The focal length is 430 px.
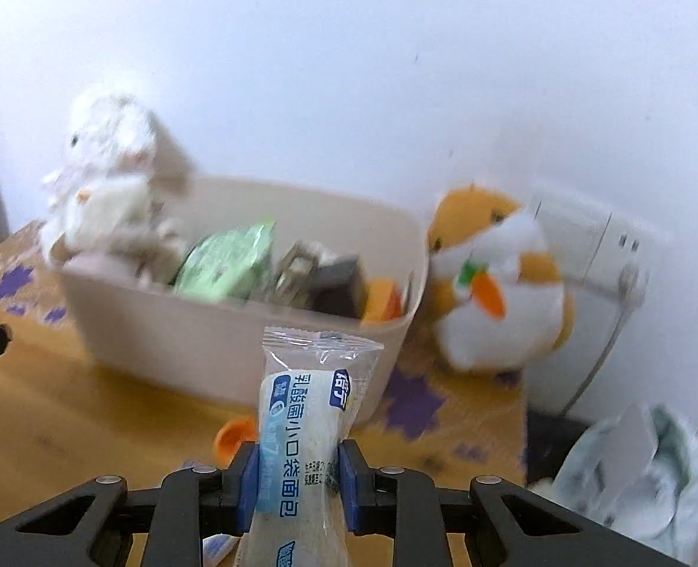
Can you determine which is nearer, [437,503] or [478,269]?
[437,503]

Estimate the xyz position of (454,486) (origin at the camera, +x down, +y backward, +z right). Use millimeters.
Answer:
(147, -291, 82)

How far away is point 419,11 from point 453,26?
0.03 m

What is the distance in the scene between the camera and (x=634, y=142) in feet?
1.14

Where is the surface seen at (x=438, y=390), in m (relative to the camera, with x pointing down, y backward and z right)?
(0.092, -0.371, 0.080)

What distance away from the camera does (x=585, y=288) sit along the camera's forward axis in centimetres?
42.8

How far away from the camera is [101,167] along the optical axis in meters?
0.37

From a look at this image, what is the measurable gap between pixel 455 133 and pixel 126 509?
40.4 cm

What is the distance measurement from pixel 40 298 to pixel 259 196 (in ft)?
0.90

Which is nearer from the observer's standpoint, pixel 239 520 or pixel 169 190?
pixel 239 520

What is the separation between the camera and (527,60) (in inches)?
13.48

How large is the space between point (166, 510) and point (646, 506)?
1.377 feet

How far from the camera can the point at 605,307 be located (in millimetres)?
430

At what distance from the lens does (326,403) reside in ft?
0.40

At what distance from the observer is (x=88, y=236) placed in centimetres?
27.9

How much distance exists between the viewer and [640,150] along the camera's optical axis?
13.70 inches

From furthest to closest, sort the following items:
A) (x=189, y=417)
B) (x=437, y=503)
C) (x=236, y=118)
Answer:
(x=236, y=118), (x=189, y=417), (x=437, y=503)

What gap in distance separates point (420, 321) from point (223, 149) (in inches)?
11.01

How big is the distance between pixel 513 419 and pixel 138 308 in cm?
32.0

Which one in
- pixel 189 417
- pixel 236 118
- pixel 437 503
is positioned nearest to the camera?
pixel 437 503

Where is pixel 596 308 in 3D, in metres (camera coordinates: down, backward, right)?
(0.018, -0.434, 0.280)

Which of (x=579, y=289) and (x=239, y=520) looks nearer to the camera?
(x=239, y=520)

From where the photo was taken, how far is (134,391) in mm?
319
